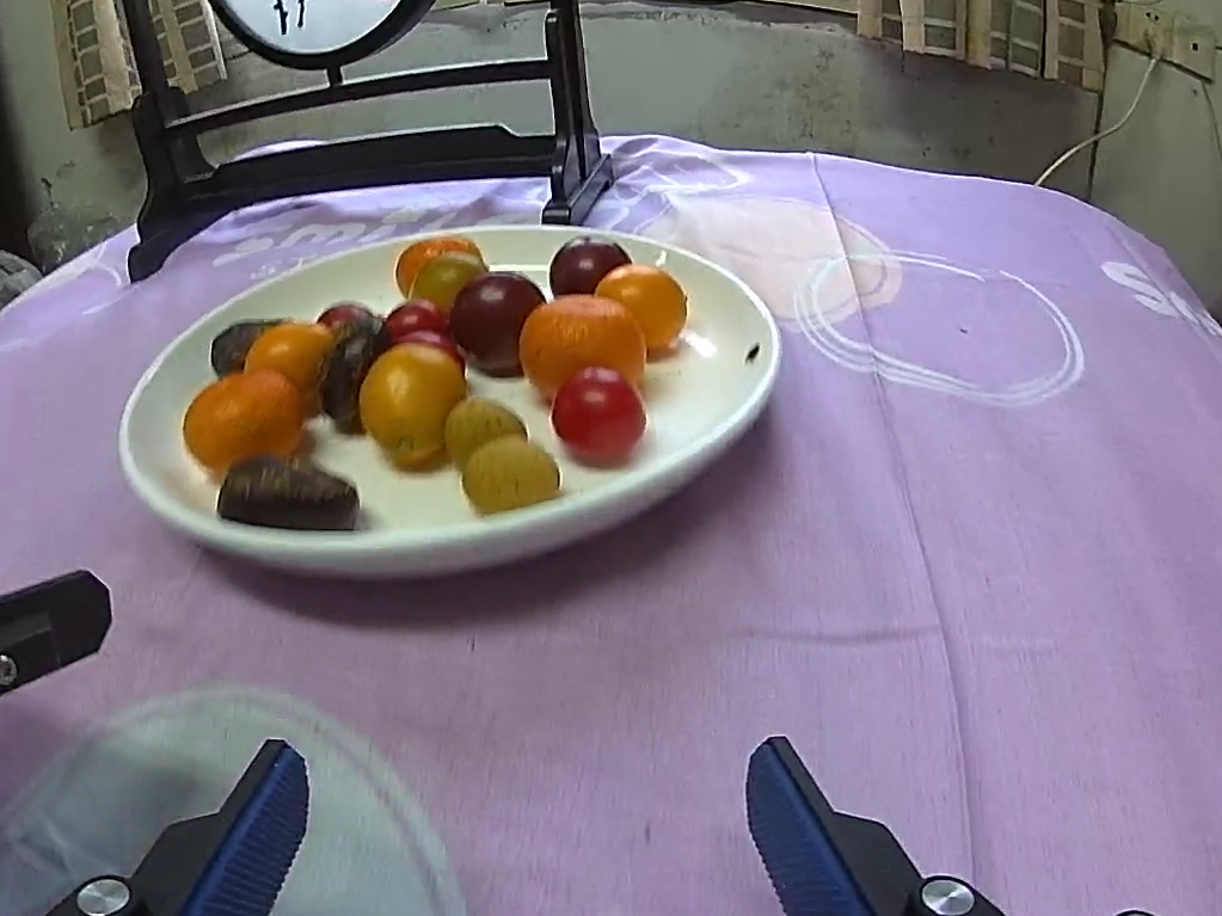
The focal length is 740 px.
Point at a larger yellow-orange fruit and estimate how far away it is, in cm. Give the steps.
Position in the image: (569, 336)
Endpoints: (520, 352), (642, 333)
Span in the image = √((642 - 520)² + (352 - 333)²) = 123 px
Actual span ≈ 4.5 cm
Distance from the camera = focal length · actual span / span in the image = 740 · 4.5 / 123 = 27.1 cm
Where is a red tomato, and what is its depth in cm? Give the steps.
Position in the image: (595, 411)
Endpoints: (565, 383), (633, 446)
Span in the image = √((633 - 565)² + (446 - 383)²) = 93 px
Actual span ≈ 3.0 cm
Distance from the camera = focal length · actual span / span in the image = 740 · 3.0 / 93 = 23.9 cm
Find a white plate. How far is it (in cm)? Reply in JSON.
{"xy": [707, 389], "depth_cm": 26.7}
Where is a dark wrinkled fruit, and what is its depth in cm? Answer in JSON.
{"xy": [263, 492], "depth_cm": 19.8}
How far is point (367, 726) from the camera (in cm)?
18.7
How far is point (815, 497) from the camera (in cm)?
23.2
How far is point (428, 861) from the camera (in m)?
0.158
